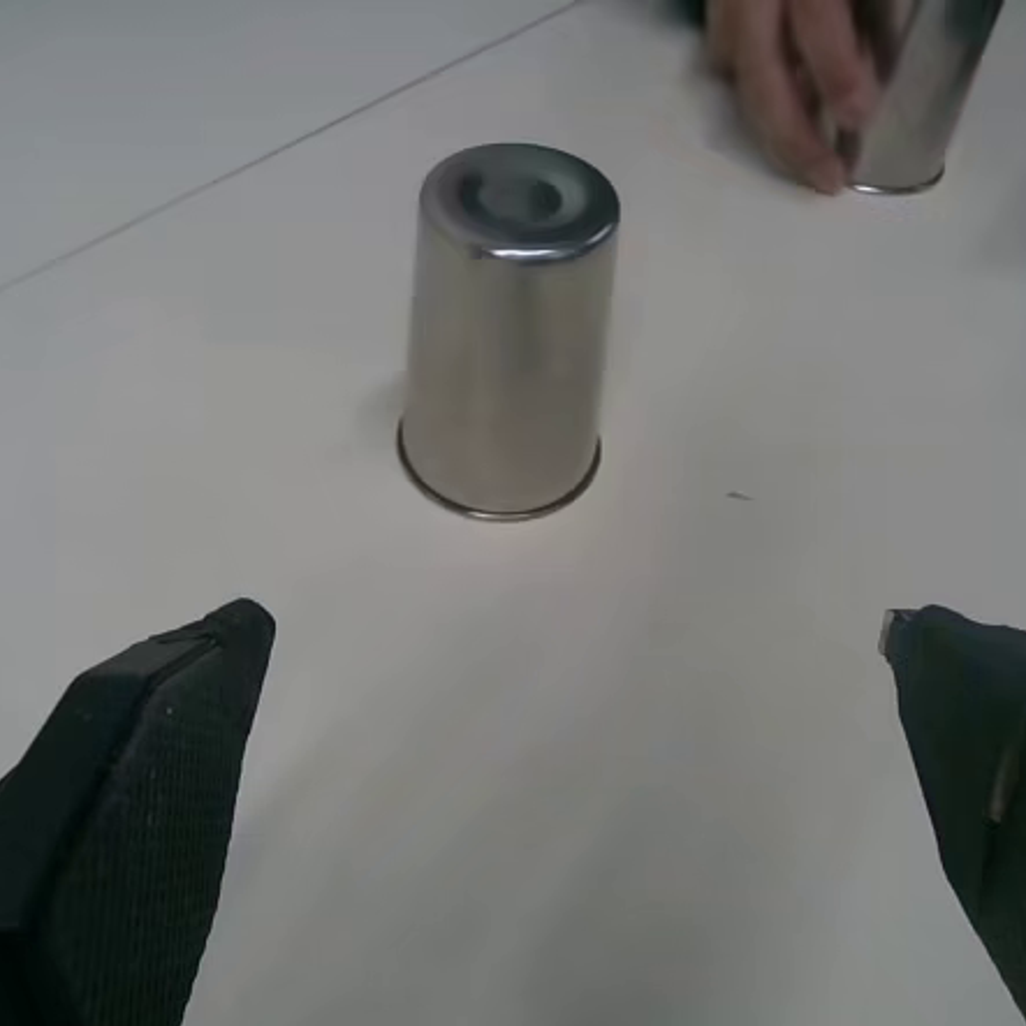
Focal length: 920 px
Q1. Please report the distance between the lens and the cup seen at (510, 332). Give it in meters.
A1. 0.219 meters

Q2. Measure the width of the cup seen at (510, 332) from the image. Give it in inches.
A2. 2.0 inches

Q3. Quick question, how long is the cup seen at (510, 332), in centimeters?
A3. 9.7 centimeters

